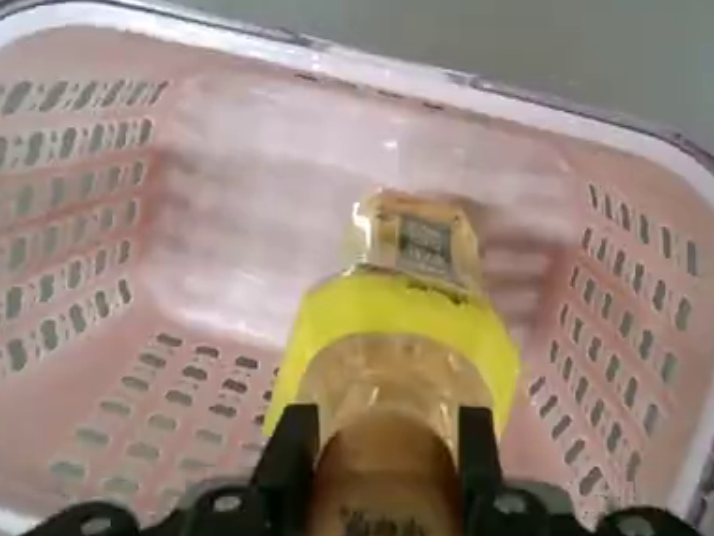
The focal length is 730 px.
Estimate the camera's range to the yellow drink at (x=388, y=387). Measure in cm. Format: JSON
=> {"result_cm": 16.2}
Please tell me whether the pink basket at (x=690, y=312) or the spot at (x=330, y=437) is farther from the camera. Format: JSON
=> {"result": "pink basket at (x=690, y=312)"}
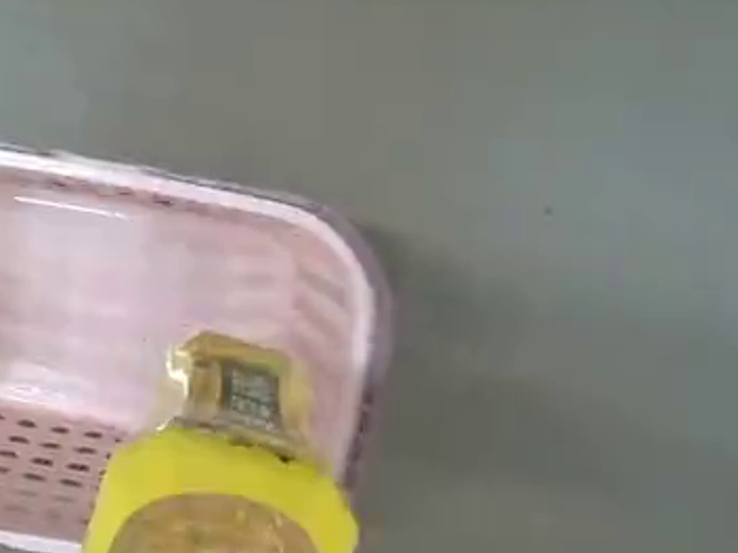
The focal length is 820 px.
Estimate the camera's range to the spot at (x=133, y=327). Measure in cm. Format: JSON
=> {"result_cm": 53.8}
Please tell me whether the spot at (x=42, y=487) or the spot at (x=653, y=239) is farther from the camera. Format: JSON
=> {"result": "spot at (x=653, y=239)"}
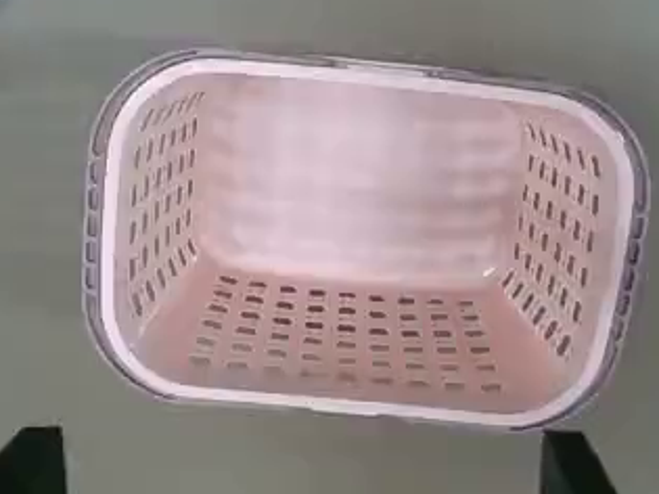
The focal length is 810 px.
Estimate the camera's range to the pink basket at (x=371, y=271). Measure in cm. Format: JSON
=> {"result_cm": 62.0}
